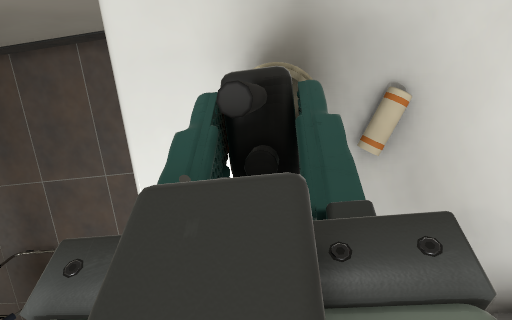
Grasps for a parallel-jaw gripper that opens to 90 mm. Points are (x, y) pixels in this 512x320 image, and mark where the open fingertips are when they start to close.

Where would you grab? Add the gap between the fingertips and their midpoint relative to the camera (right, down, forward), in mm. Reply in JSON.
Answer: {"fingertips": [[361, 111], [401, 130]], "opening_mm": 48, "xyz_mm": [137, -42, 350]}

